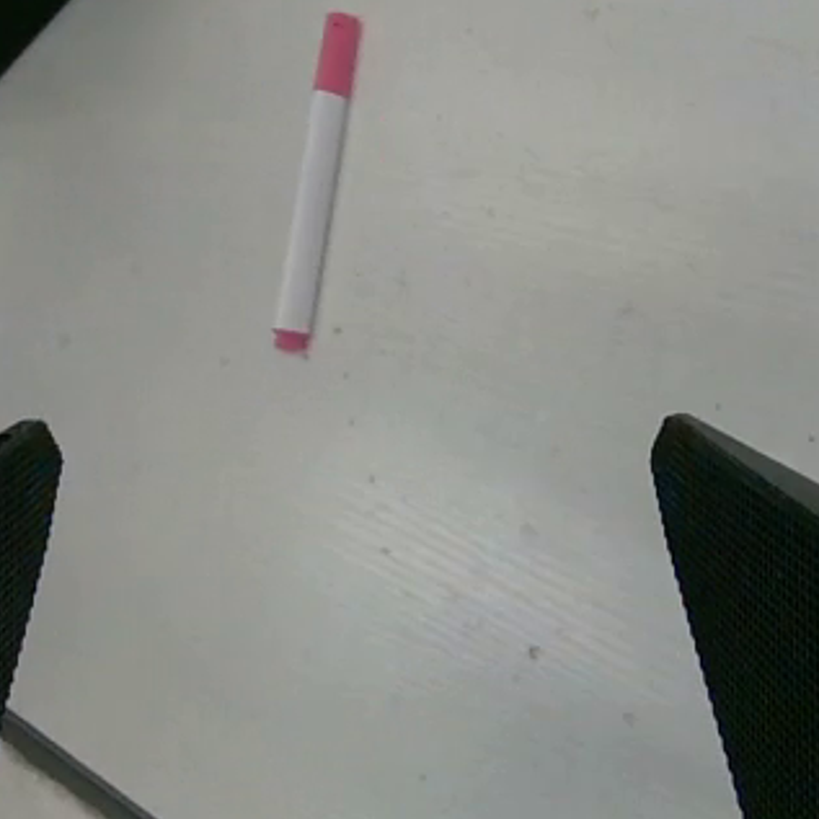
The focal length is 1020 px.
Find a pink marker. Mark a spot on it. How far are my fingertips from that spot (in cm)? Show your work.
Where the fingertips would meet: at (354, 425), depth ≈ 14.9 cm
Pink marker: at (339, 42), depth ≈ 36.3 cm
Forward = object depth - fingertip depth = 36.3 - 14.9 = 21.4 cm
Right of the fingertips ≈ -0.7 cm
Down from the fingertips ≈ -11.1 cm
Straight-line distance = sqrt(forward^2 + right^2 + down^2) = sqrt(21.4^2 + (-0.7)^2 + (-11.1)^2) = 24.1 cm
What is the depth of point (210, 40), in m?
0.405
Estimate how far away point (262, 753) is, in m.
0.341
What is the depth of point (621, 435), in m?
0.295
